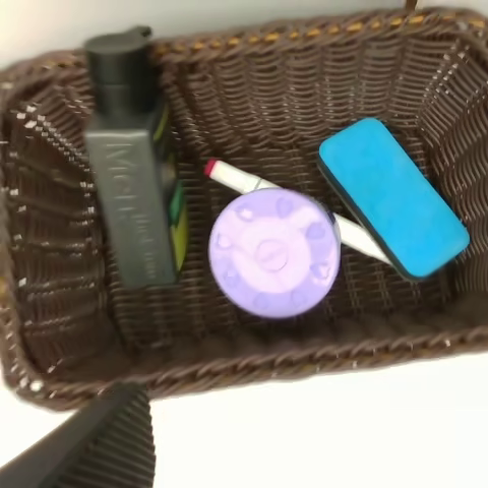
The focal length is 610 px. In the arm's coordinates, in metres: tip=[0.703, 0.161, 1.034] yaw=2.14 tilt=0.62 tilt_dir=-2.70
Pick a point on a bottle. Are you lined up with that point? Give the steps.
Bottle: pixel (127, 131)
Where the gripper would land if it went straight down: (296, 384)
Gap right in the image ≈ -0.089 m
Gap up in the image ≈ 0.130 m
Image right, in the arm's axes = (cos(yaw), sin(yaw)) = (cos(2.14), sin(2.14)) = (-0.539, 0.842)
Image up, in the arm's axes = (-sin(yaw), cos(yaw)) = (-0.842, -0.539)
Move = gap right × image right + gap up × image up = -0.089 × (-0.539, 0.842) + 0.130 × (-0.842, -0.539) = (-0.061, -0.145) m
Target = tip + move = (0.703, 0.161) + (-0.061, -0.145) = (0.642, 0.016) m
Length of the move = √((-0.061)² + (-0.145)²) = 0.157 m
Lined up (within 0.02 m)? 0.157 ≥ 0.02, so no
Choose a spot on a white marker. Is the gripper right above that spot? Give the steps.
White marker: pixel (238, 180)
Where the gripper would land if it went straight down: (296, 384)
Gap right in the image ≈ -0.039 m
Gap up in the image ≈ 0.135 m
Image right, in the arm's axes = (cos(yaw), sin(yaw)) = (cos(2.14), sin(2.14)) = (-0.539, 0.842)
Image up, in the arm's axes = (-sin(yaw), cos(yaw)) = (-0.842, -0.539)
Move = gap right × image right + gap up × image up = -0.039 × (-0.539, 0.842) + 0.135 × (-0.842, -0.539) = (-0.093, -0.106) m
Target = tip + move = (0.703, 0.161) + (-0.093, -0.106) = (0.610, 0.055) m
Length of the move = √((-0.093)² + (-0.106)²) = 0.141 m
Lined up (within 0.02 m)? 0.141 ≥ 0.02, so no
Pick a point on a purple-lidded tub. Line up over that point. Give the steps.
Purple-lidded tub: pixel (275, 253)
Where the gripper would land if it went straight down: (296, 384)
Gap right in the image ≈ -0.014 m
Gap up in the image ≈ 0.074 m
Image right, in the arm's axes = (cos(yaw), sin(yaw)) = (cos(2.14), sin(2.14)) = (-0.539, 0.842)
Image up, in the arm's axes = (-sin(yaw), cos(yaw)) = (-0.842, -0.539)
Move = gap right × image right + gap up × image up = -0.014 × (-0.539, 0.842) + 0.074 × (-0.842, -0.539) = (-0.055, -0.052) m
Target = tip + move = (0.703, 0.161) + (-0.055, -0.052) = (0.648, 0.109) m
Length of the move = √((-0.055)² + (-0.052)²) = 0.076 m
Lined up to begin with (within 0.02 m)? 0.076 ≥ 0.02, so no
